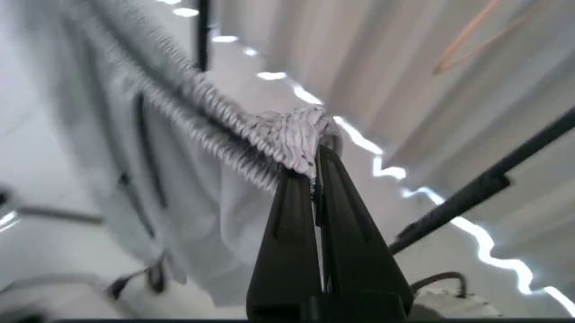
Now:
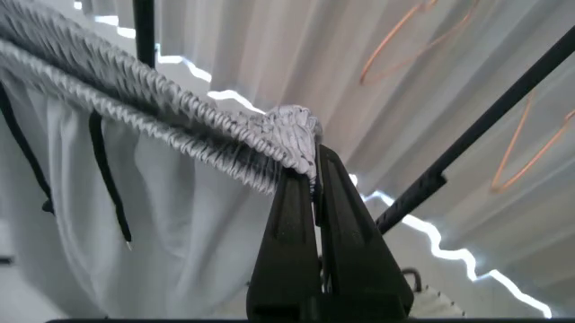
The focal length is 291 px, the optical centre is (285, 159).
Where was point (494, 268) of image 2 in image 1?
[551, 285]
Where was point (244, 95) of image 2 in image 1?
[295, 78]
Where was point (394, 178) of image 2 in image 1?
[446, 175]
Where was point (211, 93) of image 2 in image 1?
[262, 74]
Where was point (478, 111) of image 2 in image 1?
[555, 108]
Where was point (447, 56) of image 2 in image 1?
[525, 44]
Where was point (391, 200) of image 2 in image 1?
[440, 198]
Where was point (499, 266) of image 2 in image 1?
[558, 283]
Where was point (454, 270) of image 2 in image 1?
[503, 280]
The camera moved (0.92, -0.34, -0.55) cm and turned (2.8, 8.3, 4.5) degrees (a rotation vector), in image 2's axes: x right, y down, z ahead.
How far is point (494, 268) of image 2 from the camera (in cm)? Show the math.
Same point in image 1: (551, 285)
Lens distortion: too large to triangulate
Depth by eye ≈ 126.4 cm
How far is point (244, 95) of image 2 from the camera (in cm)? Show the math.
Same point in image 1: (295, 78)
Lens distortion: small
With the camera's turn undone = (295, 78) rotated by (-2.8, -8.3, -4.5) degrees = (247, 94)
Parallax in x = 247 - 244 = 3 px, too small to triangulate
Depth by eye ≈ 157.0 cm
